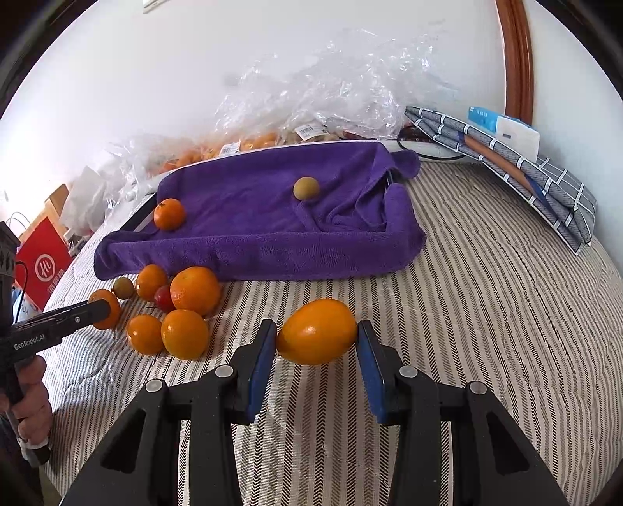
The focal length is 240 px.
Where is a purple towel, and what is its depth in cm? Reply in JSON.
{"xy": [245, 227], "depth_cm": 23.4}
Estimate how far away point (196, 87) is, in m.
0.38
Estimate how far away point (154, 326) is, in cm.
14.4
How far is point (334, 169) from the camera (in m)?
0.29
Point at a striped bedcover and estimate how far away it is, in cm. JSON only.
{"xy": [496, 304], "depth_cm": 13.6}
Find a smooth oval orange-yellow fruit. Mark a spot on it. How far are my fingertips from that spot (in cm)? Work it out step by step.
Where the fingertips would meet: pixel (317, 330), depth ≈ 12.9 cm
Smooth oval orange-yellow fruit: pixel (321, 331), depth ≈ 10.4 cm
Forward = object depth - fingertip depth = 10.4 - 12.9 = -2.5 cm
Right of the fingertips ≈ 0.1 cm
Down from the fingertips ≈ -0.7 cm
Straight-line distance = √(forward² + right² + down²) = √((-2.5)² + 0.1² + (-0.7)²) = 2.6 cm
